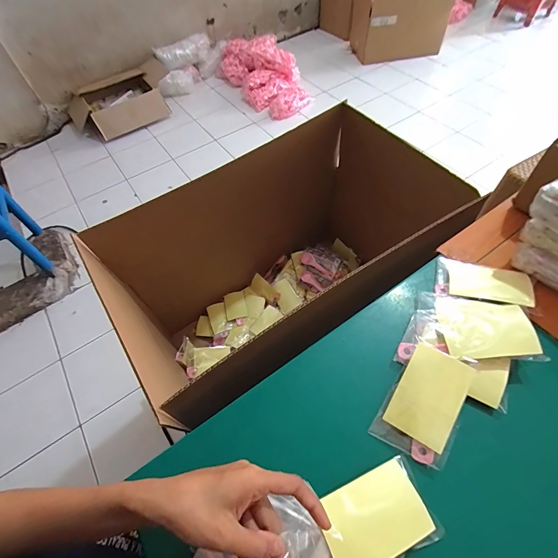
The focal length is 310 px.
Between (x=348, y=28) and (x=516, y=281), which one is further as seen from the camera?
(x=348, y=28)

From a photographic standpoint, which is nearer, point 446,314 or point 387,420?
point 387,420

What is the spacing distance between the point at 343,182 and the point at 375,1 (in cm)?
178.8

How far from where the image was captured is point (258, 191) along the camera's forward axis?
741 mm

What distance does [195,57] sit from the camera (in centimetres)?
206.1

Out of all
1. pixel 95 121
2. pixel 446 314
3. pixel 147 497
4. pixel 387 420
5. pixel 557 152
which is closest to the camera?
pixel 147 497

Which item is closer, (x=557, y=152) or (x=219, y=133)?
(x=557, y=152)

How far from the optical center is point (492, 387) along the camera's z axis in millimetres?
333

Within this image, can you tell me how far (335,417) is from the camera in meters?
0.34

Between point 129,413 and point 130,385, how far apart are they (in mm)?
95

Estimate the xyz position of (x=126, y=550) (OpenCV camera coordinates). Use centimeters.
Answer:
(-17.6, 31.3, 36.3)

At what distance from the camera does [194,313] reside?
910 mm

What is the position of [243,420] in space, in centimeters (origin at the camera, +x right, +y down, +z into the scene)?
(-3.8, 15.1, 33.6)

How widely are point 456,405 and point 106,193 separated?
6.583ft

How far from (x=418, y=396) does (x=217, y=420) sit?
0.21m

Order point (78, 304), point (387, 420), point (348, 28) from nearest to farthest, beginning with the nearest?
point (387, 420) < point (78, 304) < point (348, 28)

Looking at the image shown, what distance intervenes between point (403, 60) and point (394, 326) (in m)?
2.56

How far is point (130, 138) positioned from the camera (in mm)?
1961

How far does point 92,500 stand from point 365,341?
308 millimetres

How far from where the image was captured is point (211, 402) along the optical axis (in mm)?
397

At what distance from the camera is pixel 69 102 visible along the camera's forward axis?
1.96m

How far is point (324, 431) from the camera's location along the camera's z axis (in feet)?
1.08

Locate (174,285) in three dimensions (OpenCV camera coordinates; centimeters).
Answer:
(-26.6, 1.6, 80.5)
